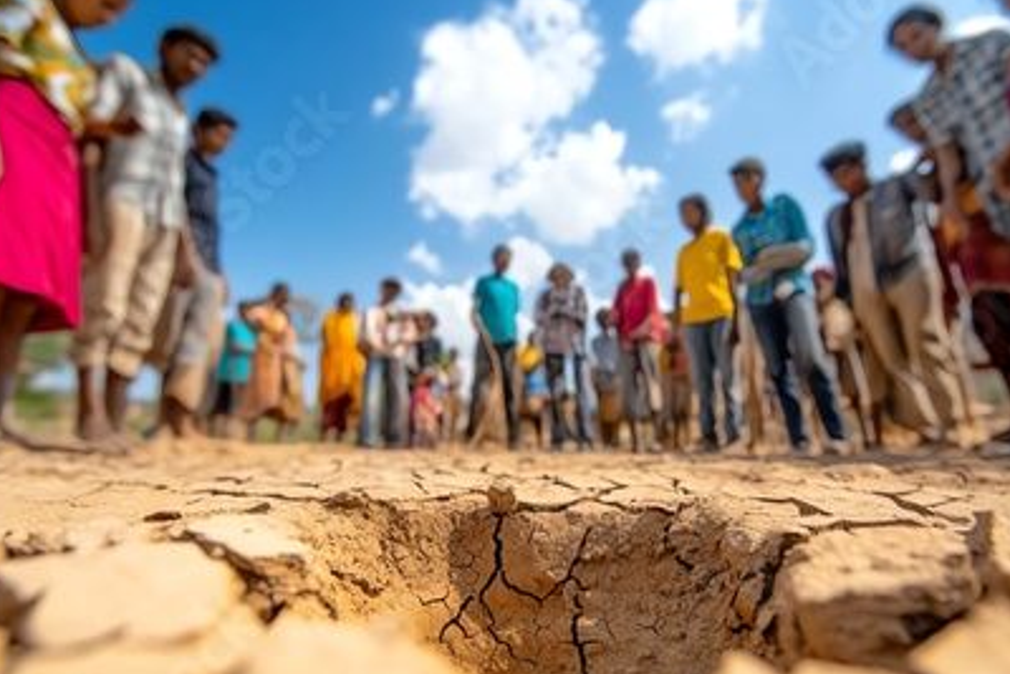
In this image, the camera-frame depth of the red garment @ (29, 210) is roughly 223 cm.
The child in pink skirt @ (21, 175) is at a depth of 223 cm.
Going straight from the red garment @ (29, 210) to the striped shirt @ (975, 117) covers 363 cm.
